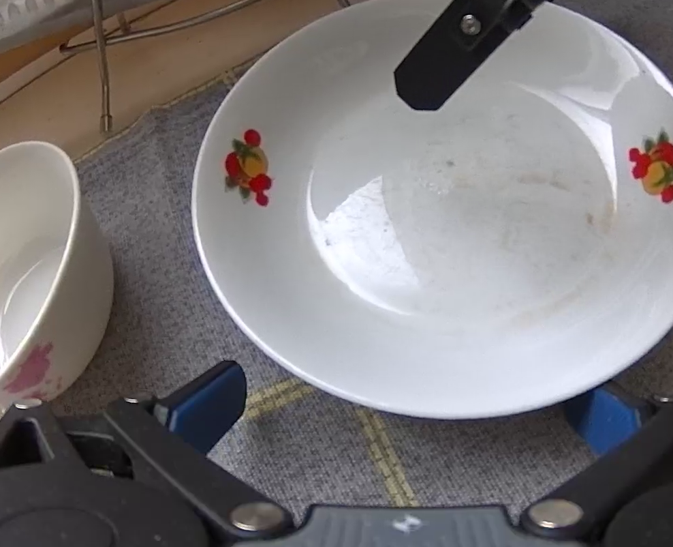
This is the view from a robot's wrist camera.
**How far from the surface at <212, 455> is the surface at <475, 469>? In cm, please.**
8.4 cm

**At what distance from the camera does the surface at <212, 455> appear? In cm, please.**
15.9 cm

**between the surface at <475, 469> and the surface at <145, 472> which is further from camera**
the surface at <475, 469>

**Are the camera and the surface at <332, 37> separated by more than 30 cm?**
no

**40 cm: is the surface at <376, 31> farther than that from the camera?**
no

